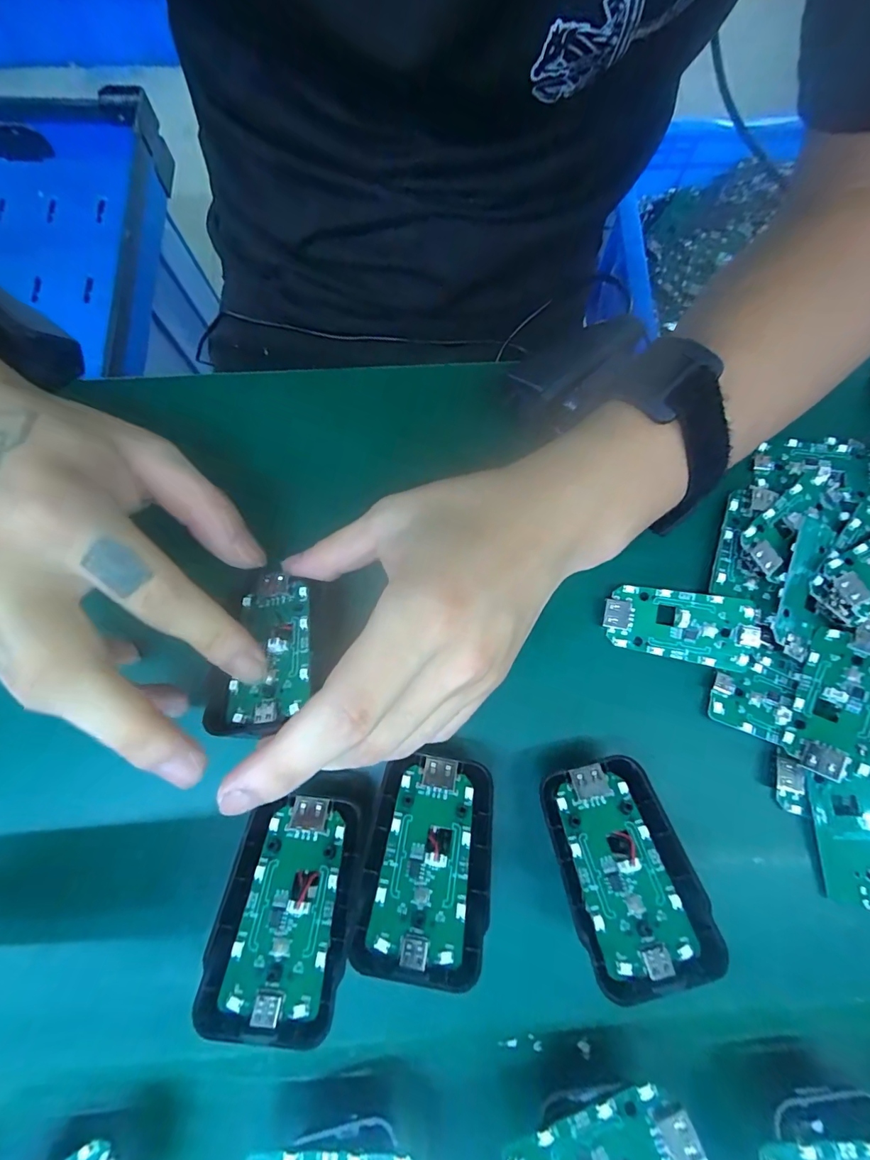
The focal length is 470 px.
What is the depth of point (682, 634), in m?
0.205
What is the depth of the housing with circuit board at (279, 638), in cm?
18.9
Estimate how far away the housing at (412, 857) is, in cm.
16.9
